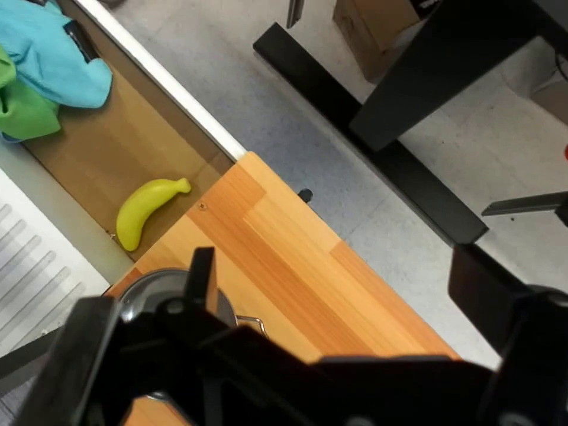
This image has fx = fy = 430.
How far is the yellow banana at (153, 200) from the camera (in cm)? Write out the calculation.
Actual size: about 8.4 cm
Endpoints: (117, 239), (173, 179)
Apparent size = sqrt((173 - 117)^2 + (239 - 179)^2) = 82 px
Depth = focal length * actual size / apparent size = 430 * 8.4 / 82 = 44.0 cm
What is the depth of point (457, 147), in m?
0.98
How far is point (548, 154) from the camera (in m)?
0.97
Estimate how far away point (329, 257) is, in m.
0.35
